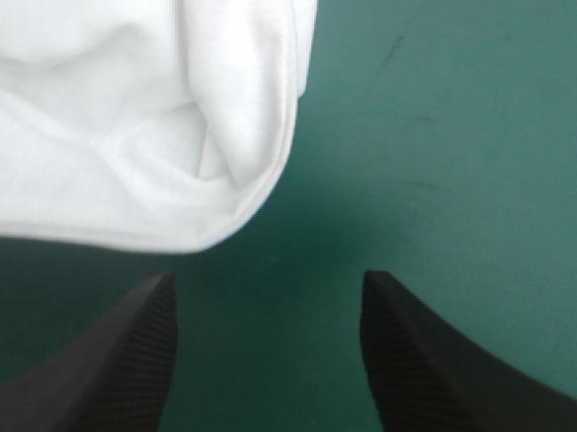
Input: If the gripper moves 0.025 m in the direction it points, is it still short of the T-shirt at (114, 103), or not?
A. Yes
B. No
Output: A. Yes
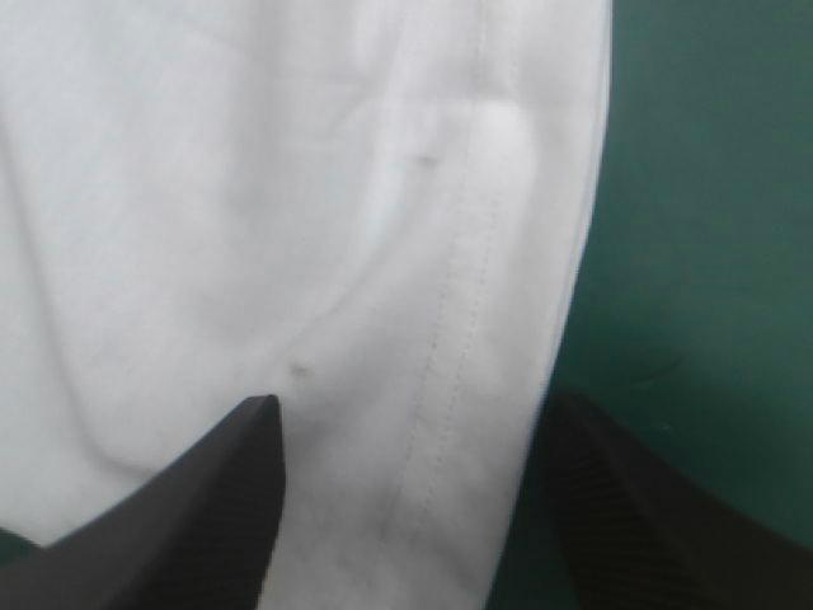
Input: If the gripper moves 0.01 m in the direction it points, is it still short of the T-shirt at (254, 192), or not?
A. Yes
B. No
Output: A. Yes
